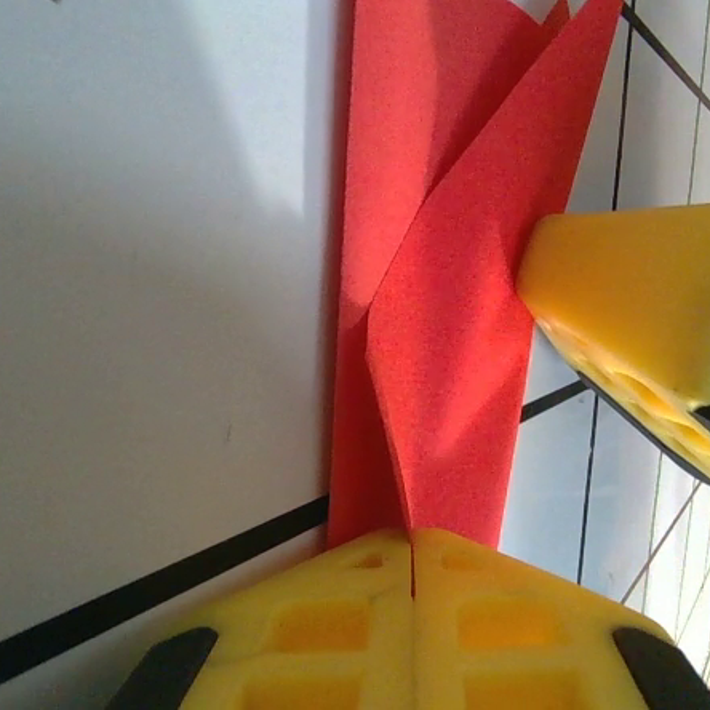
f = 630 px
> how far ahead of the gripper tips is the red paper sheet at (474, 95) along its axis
1.7 inches
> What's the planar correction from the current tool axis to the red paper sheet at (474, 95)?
right: 0.5 inches and up: 2.4 inches
